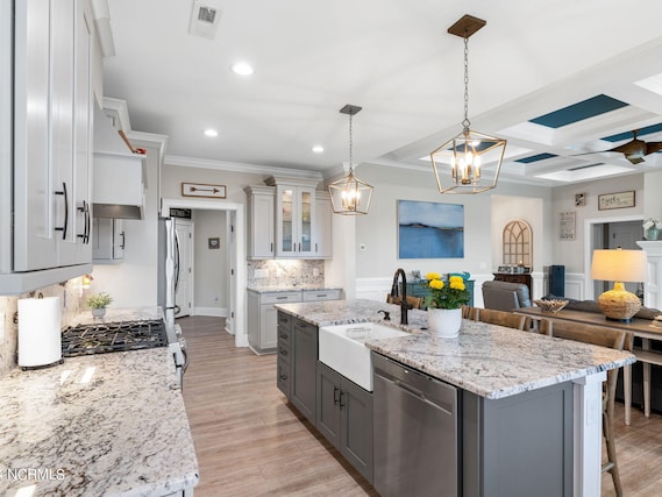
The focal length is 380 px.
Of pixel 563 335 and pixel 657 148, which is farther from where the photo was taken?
pixel 657 148

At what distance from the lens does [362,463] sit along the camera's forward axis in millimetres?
2196

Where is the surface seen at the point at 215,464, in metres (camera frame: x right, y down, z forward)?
(-0.77, 1.46, 2.54)

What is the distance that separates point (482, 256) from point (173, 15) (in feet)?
20.4

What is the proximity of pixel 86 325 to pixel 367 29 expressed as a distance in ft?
8.95

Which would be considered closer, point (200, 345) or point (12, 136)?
point (12, 136)

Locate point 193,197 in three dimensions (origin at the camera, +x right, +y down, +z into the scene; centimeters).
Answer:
(-192, -72, 529)

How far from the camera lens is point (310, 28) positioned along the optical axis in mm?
2251

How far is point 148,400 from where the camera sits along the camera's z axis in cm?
135

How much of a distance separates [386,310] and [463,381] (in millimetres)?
1666

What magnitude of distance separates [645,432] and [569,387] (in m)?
1.91

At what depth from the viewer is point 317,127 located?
3968 millimetres

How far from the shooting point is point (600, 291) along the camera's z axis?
769 centimetres

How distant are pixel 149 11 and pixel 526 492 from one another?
2987 mm

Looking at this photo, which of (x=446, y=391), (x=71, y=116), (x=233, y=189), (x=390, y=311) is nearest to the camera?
(x=71, y=116)

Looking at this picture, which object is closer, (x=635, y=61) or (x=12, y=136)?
(x=12, y=136)

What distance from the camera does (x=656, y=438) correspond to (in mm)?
2765

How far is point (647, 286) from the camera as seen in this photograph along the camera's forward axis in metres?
6.01

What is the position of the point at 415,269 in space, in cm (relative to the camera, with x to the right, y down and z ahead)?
(141, 35, 624)

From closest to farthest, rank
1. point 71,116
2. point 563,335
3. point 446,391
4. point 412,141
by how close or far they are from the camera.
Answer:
point 71,116
point 446,391
point 563,335
point 412,141

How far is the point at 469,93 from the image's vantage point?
10.2ft

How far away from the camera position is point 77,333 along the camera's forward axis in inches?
94.8

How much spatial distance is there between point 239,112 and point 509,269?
6837 millimetres
